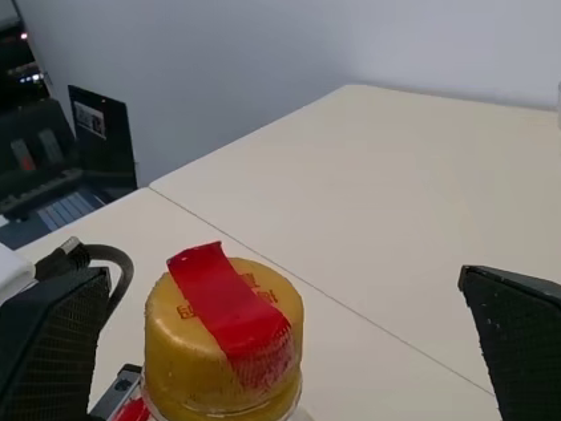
depth offset the spot at (45,231) relative to the spot at (40,319) (cm) = 89.0
nearer of the small yellow cap at (220,341) and the spot at (11,278) = small yellow cap at (220,341)
depth at the spot at (536,371) (cm) = 8.2
the spot at (548,304) z-depth (cm) = 8.0
depth to the spot at (36,207) (cm) = 105.2
depth of the spot at (374,312) (cm) = 41.9
